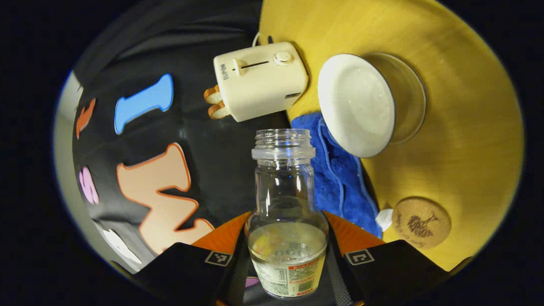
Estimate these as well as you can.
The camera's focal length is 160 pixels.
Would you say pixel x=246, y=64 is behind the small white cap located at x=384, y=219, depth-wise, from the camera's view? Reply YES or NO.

YES

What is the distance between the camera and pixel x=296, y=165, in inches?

Around 3.4 inches

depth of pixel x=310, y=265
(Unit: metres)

Around 0.074 metres

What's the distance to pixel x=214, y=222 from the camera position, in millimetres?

Around 396 millimetres

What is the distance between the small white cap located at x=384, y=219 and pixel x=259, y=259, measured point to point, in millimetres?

Around 176 millimetres

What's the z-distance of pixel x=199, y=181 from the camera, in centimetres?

Around 40.7 centimetres

